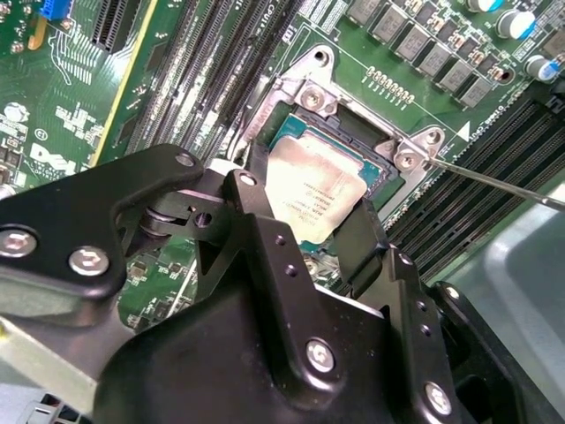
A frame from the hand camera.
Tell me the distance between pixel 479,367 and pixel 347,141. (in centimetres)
9.0
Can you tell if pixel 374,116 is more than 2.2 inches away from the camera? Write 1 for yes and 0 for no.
1
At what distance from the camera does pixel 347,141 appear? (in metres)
0.142
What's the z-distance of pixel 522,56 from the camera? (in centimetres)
12.6
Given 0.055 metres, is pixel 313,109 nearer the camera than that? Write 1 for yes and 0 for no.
0
